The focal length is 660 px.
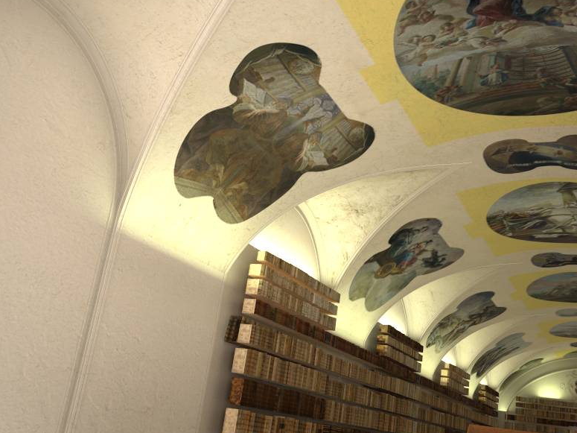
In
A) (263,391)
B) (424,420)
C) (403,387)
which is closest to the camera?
(263,391)

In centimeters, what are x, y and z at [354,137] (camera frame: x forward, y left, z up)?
(1225, -122, 147)

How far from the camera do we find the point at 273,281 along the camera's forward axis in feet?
43.7

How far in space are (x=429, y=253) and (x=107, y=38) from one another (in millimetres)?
11514

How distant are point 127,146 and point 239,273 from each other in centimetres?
418

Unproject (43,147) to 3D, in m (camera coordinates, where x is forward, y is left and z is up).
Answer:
(8.96, 3.29, 0.92)

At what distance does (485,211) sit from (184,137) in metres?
9.00

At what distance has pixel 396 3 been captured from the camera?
9159mm

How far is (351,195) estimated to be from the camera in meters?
15.2

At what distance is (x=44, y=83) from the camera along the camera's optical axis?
8975 millimetres

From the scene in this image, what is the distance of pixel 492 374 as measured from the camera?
3642 cm

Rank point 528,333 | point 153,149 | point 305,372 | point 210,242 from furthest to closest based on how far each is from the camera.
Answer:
point 528,333 > point 305,372 > point 210,242 > point 153,149

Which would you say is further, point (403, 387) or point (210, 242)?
point (403, 387)

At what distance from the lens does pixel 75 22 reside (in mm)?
9326

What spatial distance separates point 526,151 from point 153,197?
7.57 m

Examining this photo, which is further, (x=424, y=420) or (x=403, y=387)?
(x=424, y=420)

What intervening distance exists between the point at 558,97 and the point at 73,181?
314 inches

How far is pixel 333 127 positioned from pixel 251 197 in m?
2.00

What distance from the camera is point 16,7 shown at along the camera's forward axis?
8576 mm

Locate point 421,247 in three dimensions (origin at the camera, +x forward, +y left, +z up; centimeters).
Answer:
(1771, -359, -84)

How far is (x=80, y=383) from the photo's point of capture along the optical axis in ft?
30.9

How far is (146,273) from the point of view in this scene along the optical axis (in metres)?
10.7

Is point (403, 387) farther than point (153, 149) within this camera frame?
Yes
